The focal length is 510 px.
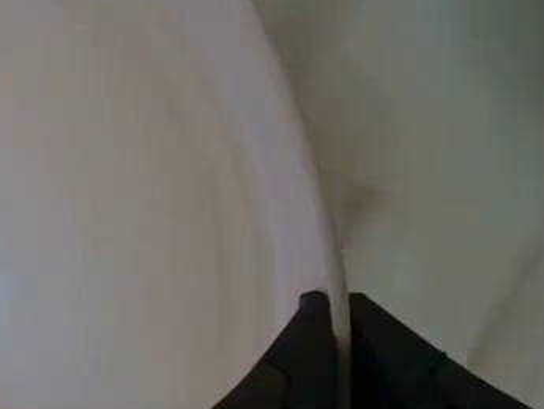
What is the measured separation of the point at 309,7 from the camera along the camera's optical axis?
212mm

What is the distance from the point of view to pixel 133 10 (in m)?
0.127

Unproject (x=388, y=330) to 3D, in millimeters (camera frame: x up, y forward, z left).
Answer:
(-21, 84, -20)

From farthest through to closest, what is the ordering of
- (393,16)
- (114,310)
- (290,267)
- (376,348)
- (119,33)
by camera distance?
(393,16) → (114,310) → (119,33) → (290,267) → (376,348)

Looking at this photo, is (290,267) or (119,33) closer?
(290,267)

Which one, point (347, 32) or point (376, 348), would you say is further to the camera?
point (347, 32)

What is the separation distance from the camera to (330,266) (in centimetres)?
10.3

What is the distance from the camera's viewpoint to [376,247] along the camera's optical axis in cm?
22.3

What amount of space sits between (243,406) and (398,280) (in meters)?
0.175

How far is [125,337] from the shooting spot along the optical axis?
0.514 feet

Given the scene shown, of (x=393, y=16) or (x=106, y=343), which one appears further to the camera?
(x=393, y=16)

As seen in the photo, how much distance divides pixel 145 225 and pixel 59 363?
58 millimetres

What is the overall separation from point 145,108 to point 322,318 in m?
0.080

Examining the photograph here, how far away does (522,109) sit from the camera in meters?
0.207

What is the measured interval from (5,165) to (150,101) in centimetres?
5.8

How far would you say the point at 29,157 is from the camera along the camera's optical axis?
158 mm

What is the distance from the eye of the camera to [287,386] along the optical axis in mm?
64

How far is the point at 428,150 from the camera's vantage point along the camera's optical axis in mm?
214

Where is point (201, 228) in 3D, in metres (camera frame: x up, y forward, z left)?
(-0.007, 0.141, 0.019)

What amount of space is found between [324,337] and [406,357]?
14mm

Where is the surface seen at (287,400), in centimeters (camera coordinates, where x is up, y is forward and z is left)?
(-2.4, 6.1, -0.2)

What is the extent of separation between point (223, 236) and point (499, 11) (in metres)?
0.149

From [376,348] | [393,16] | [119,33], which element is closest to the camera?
[376,348]
